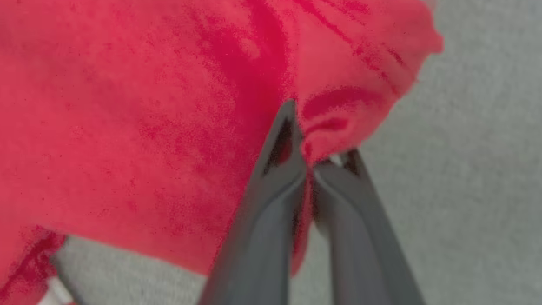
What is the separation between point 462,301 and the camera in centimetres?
18.3

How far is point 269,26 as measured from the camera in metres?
0.157

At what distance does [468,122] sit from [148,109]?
130 millimetres

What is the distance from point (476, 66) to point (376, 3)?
5.2cm

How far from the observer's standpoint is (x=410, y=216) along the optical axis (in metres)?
0.176

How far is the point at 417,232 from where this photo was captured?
17.7 cm

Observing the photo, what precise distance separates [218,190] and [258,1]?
75 millimetres

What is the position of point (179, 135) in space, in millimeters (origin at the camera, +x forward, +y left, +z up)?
(169, 36, 7)

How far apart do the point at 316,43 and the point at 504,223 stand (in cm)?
11.1

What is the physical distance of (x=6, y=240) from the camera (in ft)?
0.567

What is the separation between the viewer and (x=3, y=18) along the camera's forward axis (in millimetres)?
161

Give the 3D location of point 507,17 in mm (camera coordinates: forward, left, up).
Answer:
(166, -101, 57)

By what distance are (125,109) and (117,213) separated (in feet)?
0.131

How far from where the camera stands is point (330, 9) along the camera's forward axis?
154mm

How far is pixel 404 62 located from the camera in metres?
0.162

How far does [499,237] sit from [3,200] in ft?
0.651

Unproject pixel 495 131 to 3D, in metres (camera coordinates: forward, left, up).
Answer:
(0.172, -0.094, 0.008)

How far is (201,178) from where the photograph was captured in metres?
0.170
